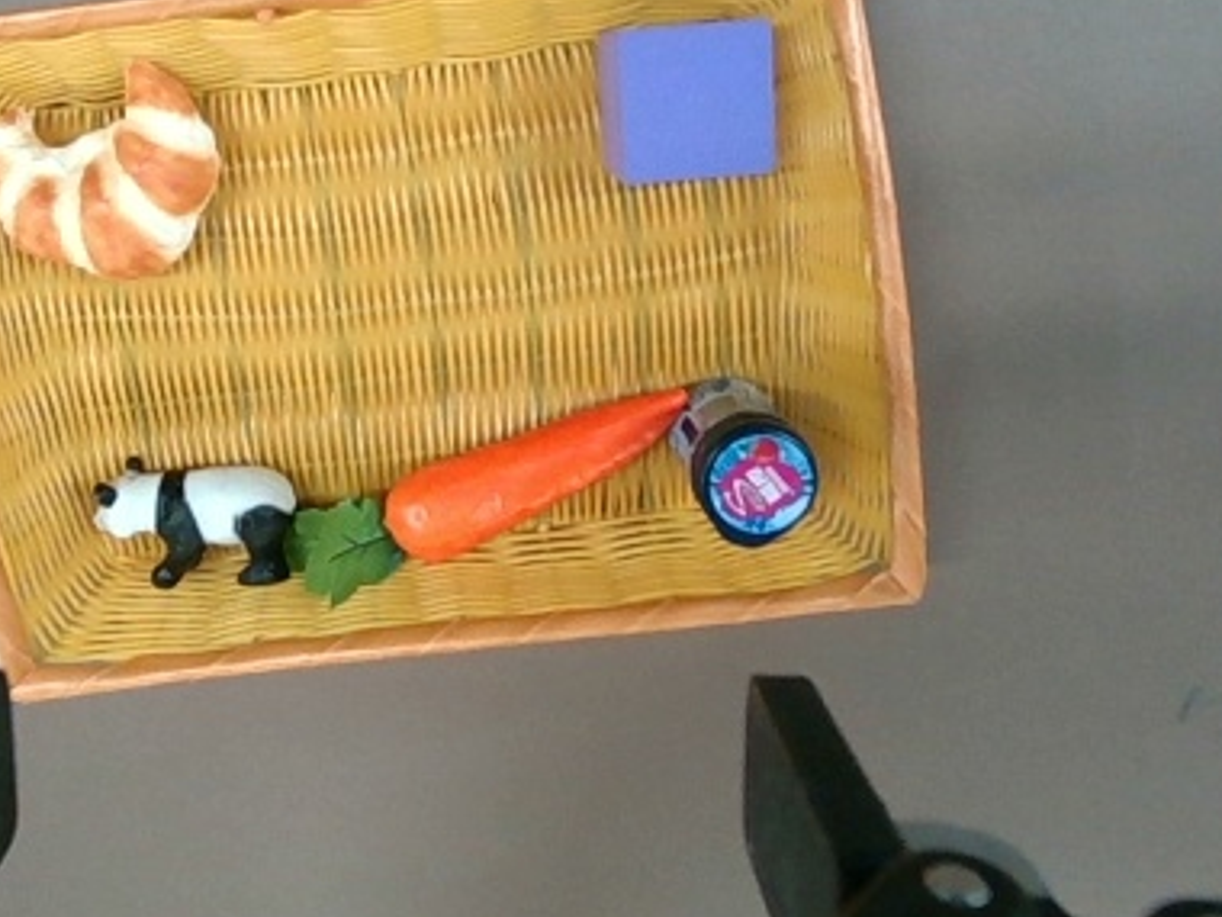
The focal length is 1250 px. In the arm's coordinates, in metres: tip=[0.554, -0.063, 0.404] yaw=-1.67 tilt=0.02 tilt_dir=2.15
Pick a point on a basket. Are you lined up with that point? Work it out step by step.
Basket: pixel (422, 278)
Going straight down, the gripper lands at: (447, 328)
Error right in the image ≈ -0.010 m
Error up in the image ≈ 0.022 m
Image right, in the arm's axes = (cos(yaw), sin(yaw)) = (cos(-1.67), sin(-1.67)) = (-0.099, -0.995)
Image up, in the arm's axes = (-sin(yaw), cos(yaw)) = (0.995, -0.099)
Move = error right × image right + error up × image up = -0.010 × (-0.099, -0.995) + 0.022 × (0.995, -0.099) = (0.023, 0.008) m
New position = tip + move = (0.554, -0.063) + (0.023, 0.008) = (0.577, -0.055) m
Distance to move = √(0.023² + 0.008²) = 0.024 m
Lined up (within 0.02 m)? 0.024 ≥ 0.02, so no
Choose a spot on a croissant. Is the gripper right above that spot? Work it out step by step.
Croissant: pixel (107, 201)
Going straight down, the gripper lands at: (447, 328)
Error right in the image ≈ -0.137 m
Error up in the image ≈ 0.062 m
Image right, in the arm's axes = (cos(yaw), sin(yaw)) = (cos(-1.67), sin(-1.67)) = (-0.099, -0.995)
Image up, in the arm's axes = (-sin(yaw), cos(yaw)) = (0.995, -0.099)
Move = error right × image right + error up × image up = -0.137 × (-0.099, -0.995) + 0.062 × (0.995, -0.099) = (0.075, 0.130) m
New position = tip + move = (0.554, -0.063) + (0.075, 0.130) = (0.629, 0.067) m
Distance to move = √(0.075² + 0.130²) = 0.150 m
Lined up (within 0.02 m)? 0.150 ≥ 0.02, so no
